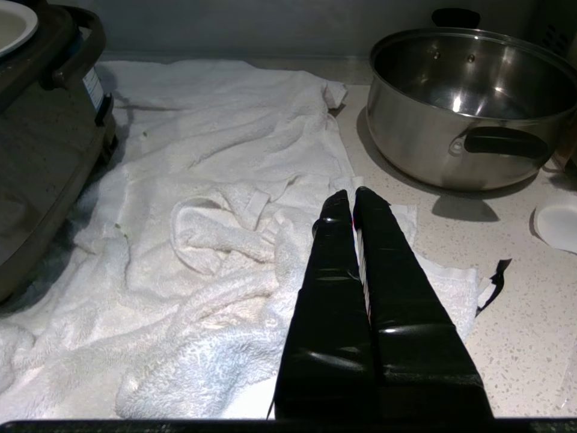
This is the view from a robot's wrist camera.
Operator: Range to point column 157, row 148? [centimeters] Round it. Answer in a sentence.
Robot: It's about 51 cm away.
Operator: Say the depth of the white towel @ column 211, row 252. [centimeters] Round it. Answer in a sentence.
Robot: The depth is 39 cm.
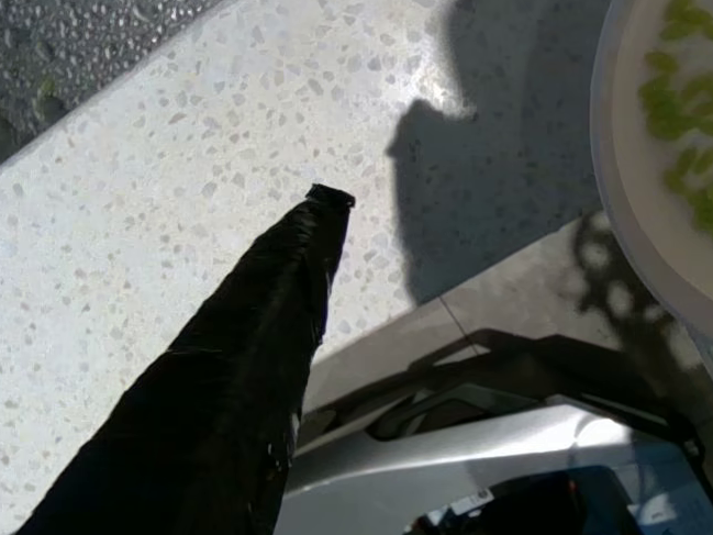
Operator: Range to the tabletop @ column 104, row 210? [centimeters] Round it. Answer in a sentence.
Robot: It's about 23 cm away.
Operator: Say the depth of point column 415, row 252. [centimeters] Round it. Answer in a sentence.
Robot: The depth is 21 cm.
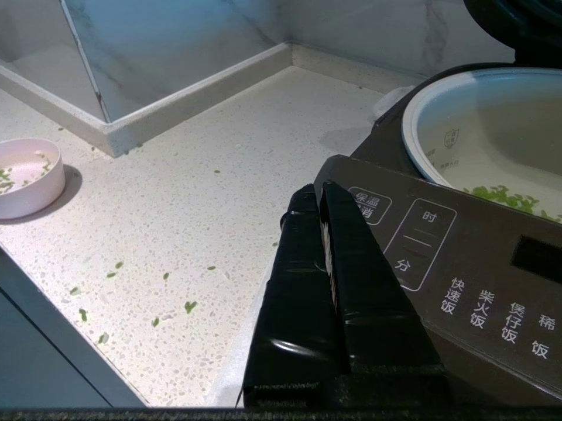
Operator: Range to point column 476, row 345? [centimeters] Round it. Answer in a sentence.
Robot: It's about 13 cm away.
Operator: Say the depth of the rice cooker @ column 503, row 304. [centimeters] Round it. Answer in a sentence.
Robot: The depth is 14 cm.
